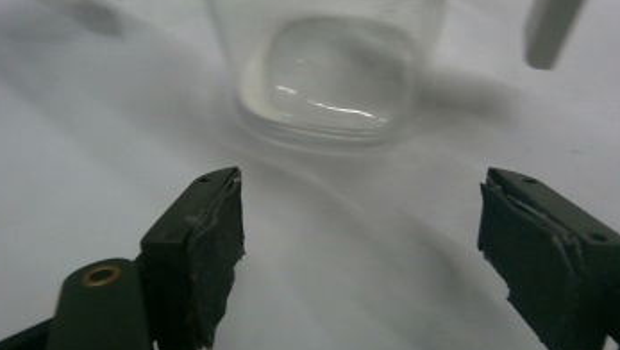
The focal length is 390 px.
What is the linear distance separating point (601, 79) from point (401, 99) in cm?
8.1

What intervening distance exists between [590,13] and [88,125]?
0.733 feet

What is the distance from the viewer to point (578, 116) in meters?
0.140

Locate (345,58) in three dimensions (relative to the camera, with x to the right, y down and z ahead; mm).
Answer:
(15, -50, 164)

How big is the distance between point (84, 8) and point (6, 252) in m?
0.131

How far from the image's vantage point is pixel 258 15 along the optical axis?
188mm

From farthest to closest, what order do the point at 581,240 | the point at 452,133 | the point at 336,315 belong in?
the point at 452,133 > the point at 336,315 > the point at 581,240

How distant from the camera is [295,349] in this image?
4.33 inches

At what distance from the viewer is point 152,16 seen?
0.194 metres

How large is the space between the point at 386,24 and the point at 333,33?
2.5 centimetres

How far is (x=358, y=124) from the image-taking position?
0.147 metres

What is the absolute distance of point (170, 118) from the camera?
158 millimetres

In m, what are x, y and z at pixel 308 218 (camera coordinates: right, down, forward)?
(0.000, 0.015, 0.130)

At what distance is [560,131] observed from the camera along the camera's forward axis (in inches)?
5.42

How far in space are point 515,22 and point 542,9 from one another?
71 millimetres

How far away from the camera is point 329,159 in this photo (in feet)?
0.463

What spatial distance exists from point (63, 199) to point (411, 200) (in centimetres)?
12.3

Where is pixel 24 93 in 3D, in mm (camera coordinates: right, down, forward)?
(-123, -35, 172)

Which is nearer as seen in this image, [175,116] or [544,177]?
[544,177]

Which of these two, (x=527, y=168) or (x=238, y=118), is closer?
(x=527, y=168)

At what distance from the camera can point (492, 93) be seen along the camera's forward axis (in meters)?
0.149

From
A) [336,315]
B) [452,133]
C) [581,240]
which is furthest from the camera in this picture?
[452,133]
